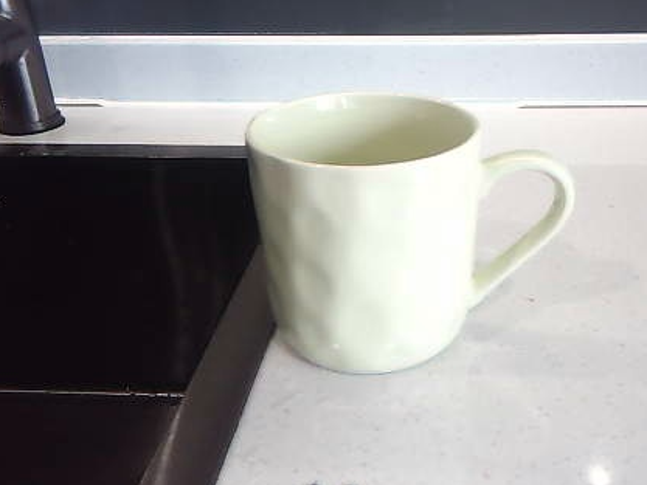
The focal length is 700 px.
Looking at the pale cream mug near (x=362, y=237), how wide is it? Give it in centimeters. Roughly 12.1cm.
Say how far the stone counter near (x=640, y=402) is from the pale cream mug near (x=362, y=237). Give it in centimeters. 12.1cm or so.
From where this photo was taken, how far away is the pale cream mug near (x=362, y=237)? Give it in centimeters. The depth is 24.2cm.
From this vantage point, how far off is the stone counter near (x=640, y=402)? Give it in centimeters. About 26.4cm.
